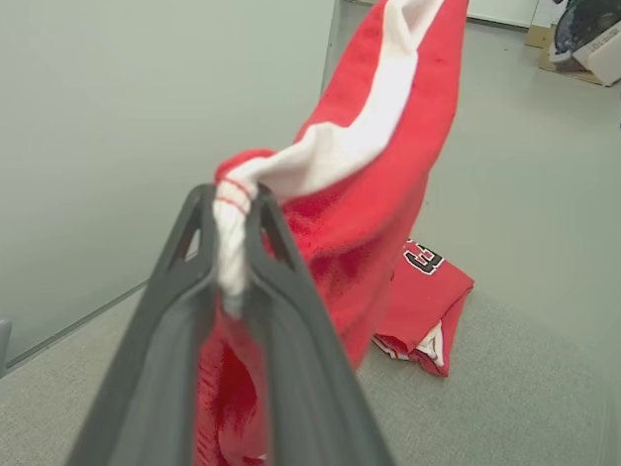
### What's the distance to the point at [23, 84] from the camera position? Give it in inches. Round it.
roughly 24 in

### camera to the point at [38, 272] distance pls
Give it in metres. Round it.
roughly 0.77 m

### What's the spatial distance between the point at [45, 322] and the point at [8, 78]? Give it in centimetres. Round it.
roughly 46 cm

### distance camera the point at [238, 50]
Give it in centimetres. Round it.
roughly 96 cm

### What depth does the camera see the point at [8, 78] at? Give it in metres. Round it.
roughly 0.59 m

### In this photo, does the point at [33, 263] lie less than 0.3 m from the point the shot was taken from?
no

